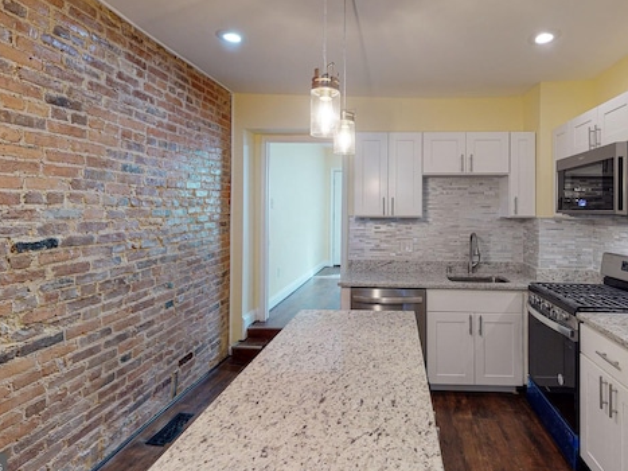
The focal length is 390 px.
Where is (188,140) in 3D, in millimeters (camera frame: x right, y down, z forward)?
(-940, -728, 3128)

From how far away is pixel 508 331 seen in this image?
291cm

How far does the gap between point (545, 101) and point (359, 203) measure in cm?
177

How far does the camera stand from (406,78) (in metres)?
3.11

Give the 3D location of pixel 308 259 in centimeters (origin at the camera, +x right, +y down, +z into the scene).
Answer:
(-6, 44, 727)

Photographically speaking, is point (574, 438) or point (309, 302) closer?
point (574, 438)

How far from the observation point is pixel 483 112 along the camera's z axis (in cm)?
350

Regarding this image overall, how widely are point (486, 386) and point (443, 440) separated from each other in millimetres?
810

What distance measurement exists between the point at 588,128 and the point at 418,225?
160 cm

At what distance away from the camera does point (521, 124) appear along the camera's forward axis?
3.44 metres

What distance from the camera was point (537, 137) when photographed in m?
3.10

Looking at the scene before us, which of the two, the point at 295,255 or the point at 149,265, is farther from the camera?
the point at 295,255

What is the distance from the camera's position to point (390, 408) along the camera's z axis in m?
1.08

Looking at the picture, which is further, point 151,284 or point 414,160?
point 414,160

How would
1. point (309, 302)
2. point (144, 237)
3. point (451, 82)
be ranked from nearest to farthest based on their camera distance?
point (144, 237) → point (451, 82) → point (309, 302)

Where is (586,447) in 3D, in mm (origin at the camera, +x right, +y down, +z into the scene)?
(1470, 1142, 1929)

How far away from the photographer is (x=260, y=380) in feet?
4.33

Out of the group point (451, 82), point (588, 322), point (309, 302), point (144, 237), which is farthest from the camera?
point (309, 302)

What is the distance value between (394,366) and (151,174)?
2.06m

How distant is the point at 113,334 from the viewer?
2360 mm

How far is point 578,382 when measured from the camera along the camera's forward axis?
2.00 meters

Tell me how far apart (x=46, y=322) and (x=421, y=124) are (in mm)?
3142

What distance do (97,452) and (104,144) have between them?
1.68 meters
